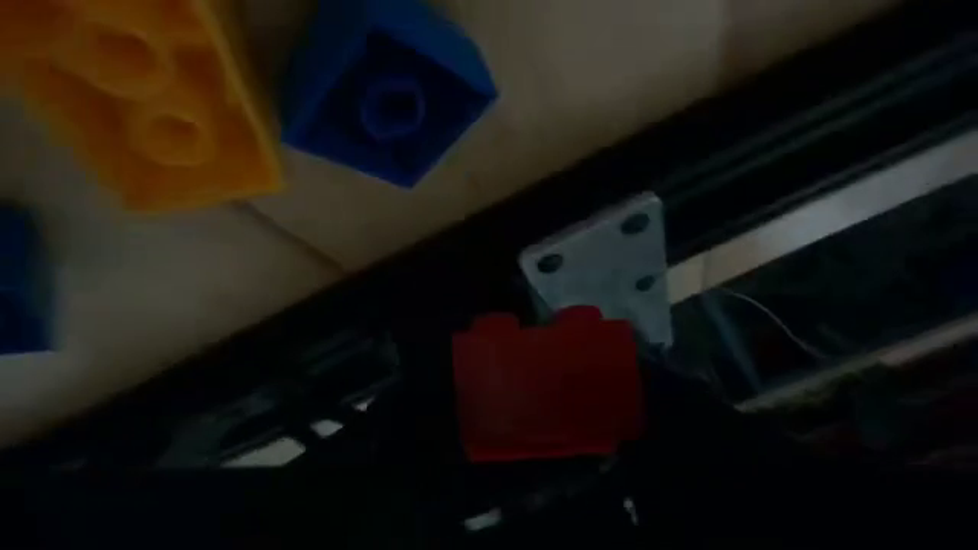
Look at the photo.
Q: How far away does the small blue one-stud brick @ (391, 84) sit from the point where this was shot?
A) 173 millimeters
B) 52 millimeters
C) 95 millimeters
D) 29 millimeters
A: C)
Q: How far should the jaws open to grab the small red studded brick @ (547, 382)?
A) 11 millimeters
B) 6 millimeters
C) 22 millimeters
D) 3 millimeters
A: C)
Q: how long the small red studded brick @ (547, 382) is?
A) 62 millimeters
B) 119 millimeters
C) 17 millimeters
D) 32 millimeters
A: D)
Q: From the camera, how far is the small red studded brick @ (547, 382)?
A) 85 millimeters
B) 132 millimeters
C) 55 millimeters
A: A)
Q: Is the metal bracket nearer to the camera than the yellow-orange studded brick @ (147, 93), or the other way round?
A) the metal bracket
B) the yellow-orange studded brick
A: B)
